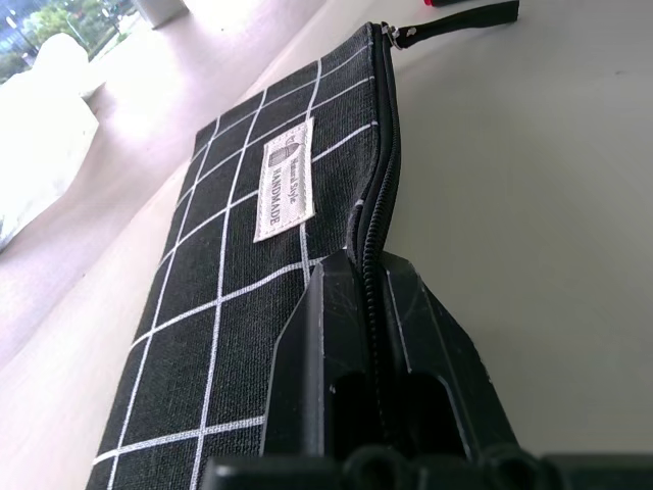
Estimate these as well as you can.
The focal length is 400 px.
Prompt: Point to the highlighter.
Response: I can't find the highlighter in this picture.

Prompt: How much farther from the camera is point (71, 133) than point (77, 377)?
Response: Along the optical axis, point (71, 133) is offset behind point (77, 377) by 0.145 meters.

